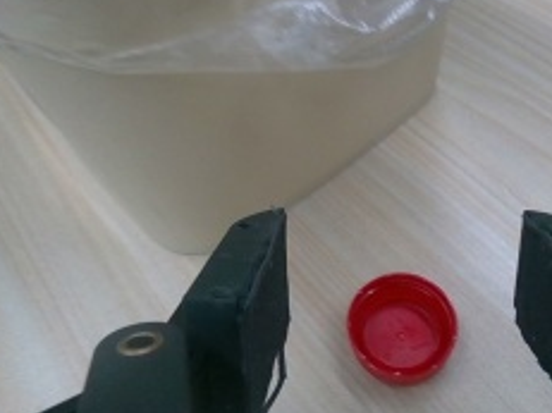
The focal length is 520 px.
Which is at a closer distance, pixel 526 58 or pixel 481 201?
pixel 481 201

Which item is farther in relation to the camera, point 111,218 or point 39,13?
point 111,218

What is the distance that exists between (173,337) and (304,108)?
102 millimetres

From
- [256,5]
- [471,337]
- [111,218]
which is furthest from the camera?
[111,218]

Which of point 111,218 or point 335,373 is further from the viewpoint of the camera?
point 111,218

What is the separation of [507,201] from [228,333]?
0.14 meters

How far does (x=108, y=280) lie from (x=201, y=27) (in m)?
0.11

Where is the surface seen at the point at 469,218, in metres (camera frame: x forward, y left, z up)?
(0.178, -0.069, -0.004)

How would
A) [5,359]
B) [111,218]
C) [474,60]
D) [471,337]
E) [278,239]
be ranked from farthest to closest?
[474,60] → [111,218] → [5,359] → [471,337] → [278,239]

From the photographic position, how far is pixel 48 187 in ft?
0.72

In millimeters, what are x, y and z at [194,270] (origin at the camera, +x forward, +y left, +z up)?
(185, 27, -22)

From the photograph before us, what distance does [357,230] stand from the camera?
18.4 cm

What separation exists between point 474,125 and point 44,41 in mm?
156

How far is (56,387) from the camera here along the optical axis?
0.17m

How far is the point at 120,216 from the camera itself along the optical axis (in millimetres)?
204

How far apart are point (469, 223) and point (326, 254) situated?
0.05 m

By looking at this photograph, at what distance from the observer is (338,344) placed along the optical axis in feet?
0.53

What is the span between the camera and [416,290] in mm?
156

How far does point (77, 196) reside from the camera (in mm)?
213

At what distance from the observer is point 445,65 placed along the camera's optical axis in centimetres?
22.6

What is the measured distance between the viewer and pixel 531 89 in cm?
21.0

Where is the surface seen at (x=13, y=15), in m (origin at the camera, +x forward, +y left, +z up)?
(0.106, 0.048, 0.036)

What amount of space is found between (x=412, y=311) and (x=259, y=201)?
0.204ft
